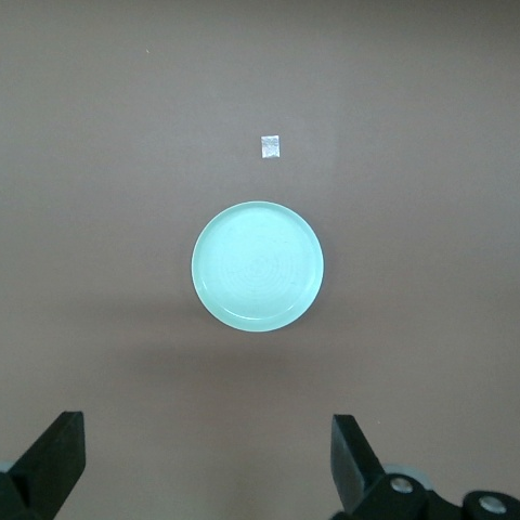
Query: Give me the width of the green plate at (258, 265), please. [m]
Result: 0.186m, roughly.
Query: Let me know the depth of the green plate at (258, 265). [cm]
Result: It's 60.5cm away.
